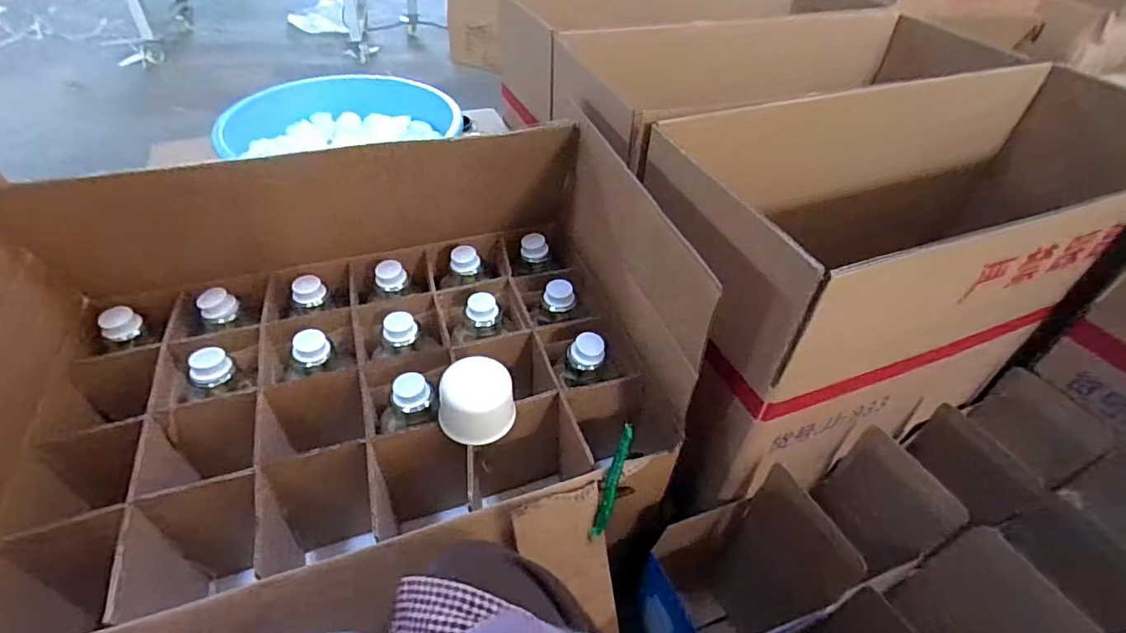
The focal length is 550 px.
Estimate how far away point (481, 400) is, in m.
0.572
